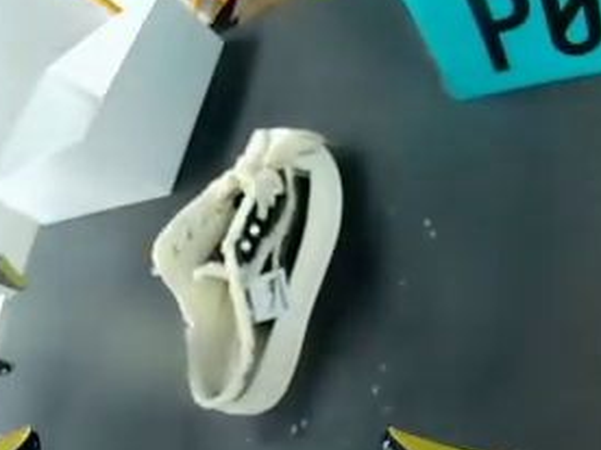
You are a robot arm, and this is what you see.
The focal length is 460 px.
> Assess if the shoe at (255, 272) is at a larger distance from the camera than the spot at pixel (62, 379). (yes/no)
No.
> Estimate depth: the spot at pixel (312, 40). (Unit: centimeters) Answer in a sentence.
Relative to the camera, the spot at pixel (312, 40) sits at a depth of 56.5 centimeters.
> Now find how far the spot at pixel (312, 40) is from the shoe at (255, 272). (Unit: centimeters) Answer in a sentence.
In the real scene, the shoe at (255, 272) and the spot at pixel (312, 40) are separated by 36.2 centimeters, point to point.
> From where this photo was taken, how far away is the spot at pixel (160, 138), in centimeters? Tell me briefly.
The spot at pixel (160, 138) sits 56.8 centimeters from the camera.
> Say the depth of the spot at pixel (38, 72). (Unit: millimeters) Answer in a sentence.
The spot at pixel (38, 72) lies at roughly 1625 millimeters from the camera.
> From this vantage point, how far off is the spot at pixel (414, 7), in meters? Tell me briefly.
The depth of the spot at pixel (414, 7) is 0.315 meters.
